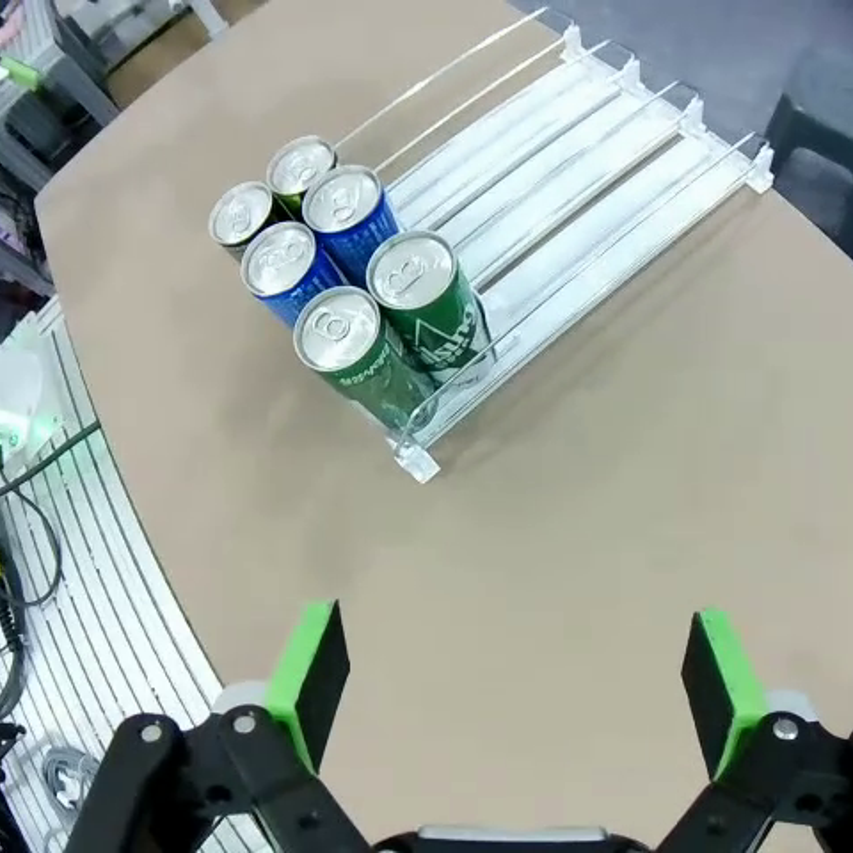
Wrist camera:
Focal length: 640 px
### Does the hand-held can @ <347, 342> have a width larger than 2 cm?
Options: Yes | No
Yes

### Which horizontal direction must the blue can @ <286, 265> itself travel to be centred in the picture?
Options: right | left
right

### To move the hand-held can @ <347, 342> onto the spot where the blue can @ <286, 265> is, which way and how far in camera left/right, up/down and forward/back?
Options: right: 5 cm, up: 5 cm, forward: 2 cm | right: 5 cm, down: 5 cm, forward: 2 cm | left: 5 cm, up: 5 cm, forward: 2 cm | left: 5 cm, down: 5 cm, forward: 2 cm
left: 5 cm, up: 5 cm, forward: 2 cm

